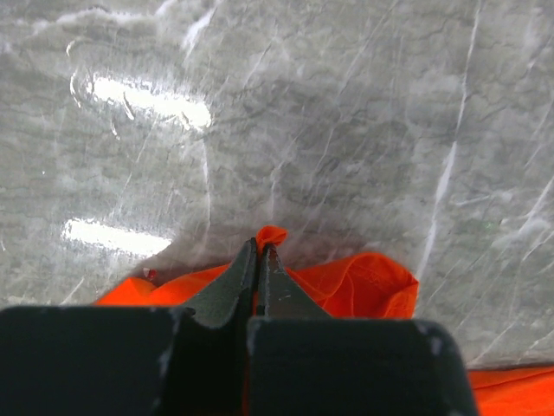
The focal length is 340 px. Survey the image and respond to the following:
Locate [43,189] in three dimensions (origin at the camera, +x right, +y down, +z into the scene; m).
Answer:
(-0.111, -0.010, 0.161)

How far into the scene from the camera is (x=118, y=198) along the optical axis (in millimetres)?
165

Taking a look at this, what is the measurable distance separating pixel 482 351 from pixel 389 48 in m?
0.188

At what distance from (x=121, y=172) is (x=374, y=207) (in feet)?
0.422

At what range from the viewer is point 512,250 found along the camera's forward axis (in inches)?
7.67

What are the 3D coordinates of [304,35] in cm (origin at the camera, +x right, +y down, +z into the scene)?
(1.3, -8.1, 15.6)

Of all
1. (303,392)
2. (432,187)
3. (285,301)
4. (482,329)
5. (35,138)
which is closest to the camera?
(303,392)

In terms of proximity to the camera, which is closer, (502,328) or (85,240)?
(85,240)

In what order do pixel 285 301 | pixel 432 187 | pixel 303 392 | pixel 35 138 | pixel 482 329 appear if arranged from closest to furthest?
pixel 303 392
pixel 285 301
pixel 35 138
pixel 432 187
pixel 482 329

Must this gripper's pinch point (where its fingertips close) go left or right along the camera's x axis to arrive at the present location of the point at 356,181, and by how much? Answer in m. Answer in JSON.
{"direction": "right", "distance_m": 0.047}

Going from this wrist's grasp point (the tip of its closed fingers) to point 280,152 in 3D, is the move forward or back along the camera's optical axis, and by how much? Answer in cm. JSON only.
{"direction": "forward", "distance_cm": 1.9}

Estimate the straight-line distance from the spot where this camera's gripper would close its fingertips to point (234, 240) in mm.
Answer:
31

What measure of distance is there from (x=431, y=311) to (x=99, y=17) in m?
0.228

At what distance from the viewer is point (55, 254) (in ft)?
0.553

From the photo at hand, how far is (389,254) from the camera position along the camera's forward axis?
0.187 metres

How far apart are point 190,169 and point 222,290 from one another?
8.9 cm

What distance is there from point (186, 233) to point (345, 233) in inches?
3.29

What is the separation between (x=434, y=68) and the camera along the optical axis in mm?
165

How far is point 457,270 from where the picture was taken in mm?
194

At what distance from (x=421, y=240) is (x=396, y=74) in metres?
0.089

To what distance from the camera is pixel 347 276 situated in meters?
0.185

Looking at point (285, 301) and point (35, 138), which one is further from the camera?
point (35, 138)

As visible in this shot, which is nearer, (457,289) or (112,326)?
(112,326)

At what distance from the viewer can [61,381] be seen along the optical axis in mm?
30

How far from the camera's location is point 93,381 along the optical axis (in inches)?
1.17

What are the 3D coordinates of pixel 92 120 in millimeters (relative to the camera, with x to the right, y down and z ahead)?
(-85, -41, 155)

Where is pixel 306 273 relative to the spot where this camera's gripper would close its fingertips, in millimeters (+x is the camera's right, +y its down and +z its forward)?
(23, 16, 33)
